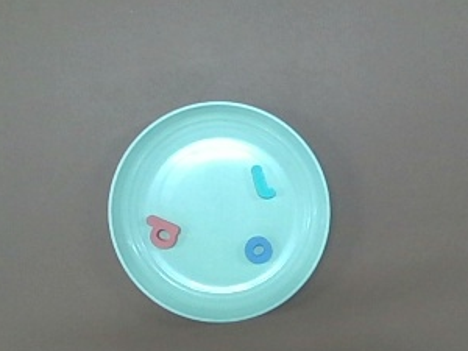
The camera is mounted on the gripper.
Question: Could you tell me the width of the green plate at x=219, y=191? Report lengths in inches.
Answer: 7.7

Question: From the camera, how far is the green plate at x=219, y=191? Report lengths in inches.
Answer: 21.9

